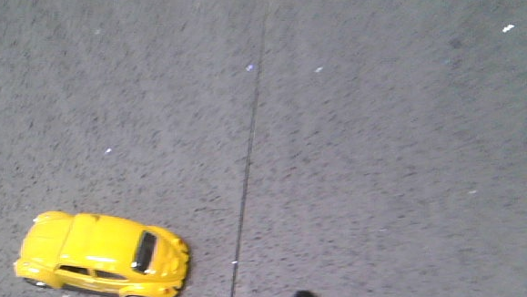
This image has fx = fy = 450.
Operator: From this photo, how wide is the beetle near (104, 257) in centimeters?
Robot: 4.9
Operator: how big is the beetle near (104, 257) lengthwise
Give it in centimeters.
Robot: 10.6
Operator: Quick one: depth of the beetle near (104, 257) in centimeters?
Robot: 26.1
